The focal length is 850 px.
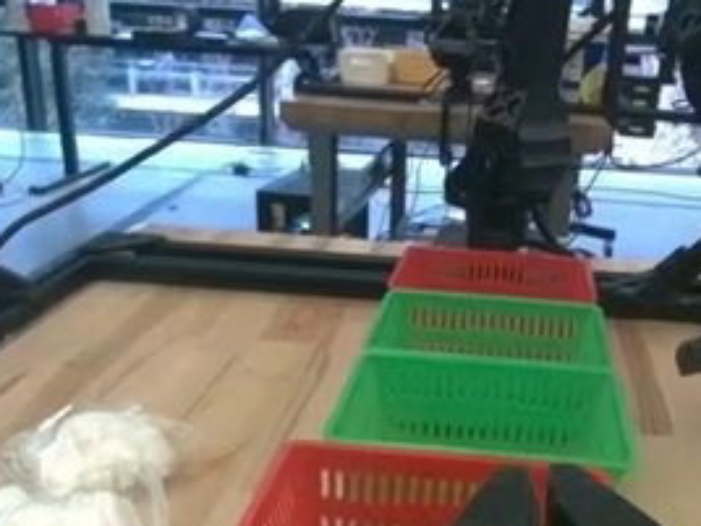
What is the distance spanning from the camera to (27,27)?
4.29 metres

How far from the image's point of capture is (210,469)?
48.8 cm

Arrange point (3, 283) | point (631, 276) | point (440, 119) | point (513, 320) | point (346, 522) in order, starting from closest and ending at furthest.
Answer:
1. point (346, 522)
2. point (513, 320)
3. point (3, 283)
4. point (631, 276)
5. point (440, 119)

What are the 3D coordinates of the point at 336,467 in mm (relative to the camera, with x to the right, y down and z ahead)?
(-6, 96, 396)

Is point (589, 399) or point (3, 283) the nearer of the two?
point (589, 399)

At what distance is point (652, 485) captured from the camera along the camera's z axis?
0.46m

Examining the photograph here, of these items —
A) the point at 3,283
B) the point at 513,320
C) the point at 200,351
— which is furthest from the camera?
the point at 3,283

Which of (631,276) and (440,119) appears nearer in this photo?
(631,276)

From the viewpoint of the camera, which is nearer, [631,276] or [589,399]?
[589,399]

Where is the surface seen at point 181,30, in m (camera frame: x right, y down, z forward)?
(-0.751, -1.056, 4.173)

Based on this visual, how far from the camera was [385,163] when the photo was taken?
9.977 feet

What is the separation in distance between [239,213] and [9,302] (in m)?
3.12

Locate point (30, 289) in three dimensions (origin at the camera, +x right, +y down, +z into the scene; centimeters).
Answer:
(-25.2, 2.3, 71.8)

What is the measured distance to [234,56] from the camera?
4.00m

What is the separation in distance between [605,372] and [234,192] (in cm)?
369.0

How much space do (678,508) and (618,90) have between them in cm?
176.5

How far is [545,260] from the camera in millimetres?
650

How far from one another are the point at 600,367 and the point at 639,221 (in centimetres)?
349.8

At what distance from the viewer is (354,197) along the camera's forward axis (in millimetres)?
2625

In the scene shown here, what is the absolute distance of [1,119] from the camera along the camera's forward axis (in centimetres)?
464.0

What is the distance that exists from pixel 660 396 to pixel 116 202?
375.6cm

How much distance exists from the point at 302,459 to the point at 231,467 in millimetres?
110

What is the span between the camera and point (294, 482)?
38.8 centimetres
